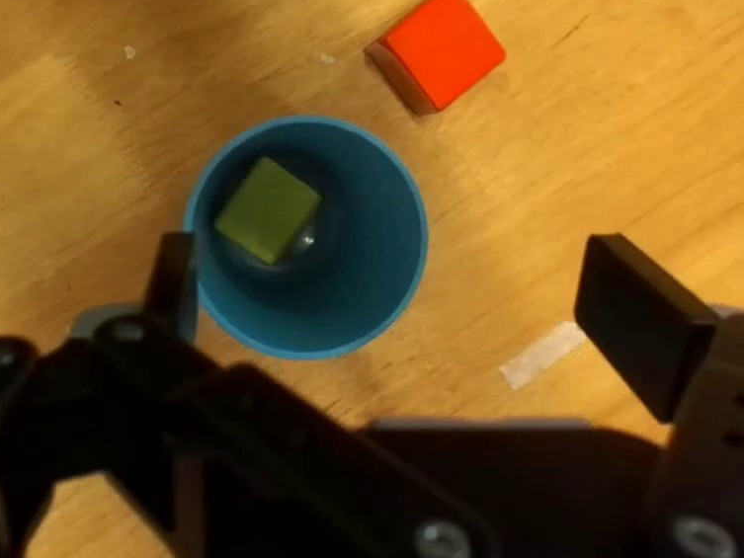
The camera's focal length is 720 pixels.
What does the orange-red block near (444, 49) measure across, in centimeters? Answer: 4.8 centimeters, roughly.
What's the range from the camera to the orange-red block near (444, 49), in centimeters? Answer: Estimated at 30.2 centimeters.
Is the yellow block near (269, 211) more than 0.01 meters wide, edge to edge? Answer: yes
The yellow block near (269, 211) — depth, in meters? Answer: I'd say 0.291 meters.
